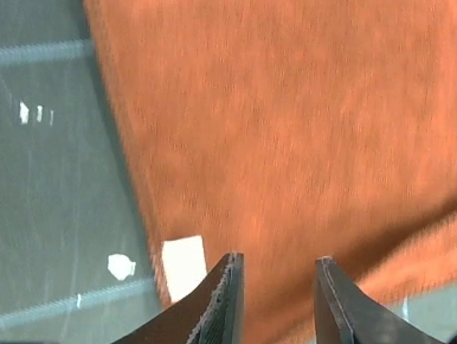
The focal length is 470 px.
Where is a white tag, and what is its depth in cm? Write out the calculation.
Position in the image: (184, 260)
Edges: (165, 273), (205, 265)
Size in pixels = √((205 - 165)² + (273 - 265)²) = 41 px
Physical size ≈ 1.9 cm
Distance from the camera = focal length × physical size / size in pixels = 470 × 1.9 / 41 = 21.8 cm
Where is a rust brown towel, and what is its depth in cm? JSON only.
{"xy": [371, 96], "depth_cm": 24.5}
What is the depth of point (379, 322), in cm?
9.2
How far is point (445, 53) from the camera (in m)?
0.257
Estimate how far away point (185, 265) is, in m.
0.220
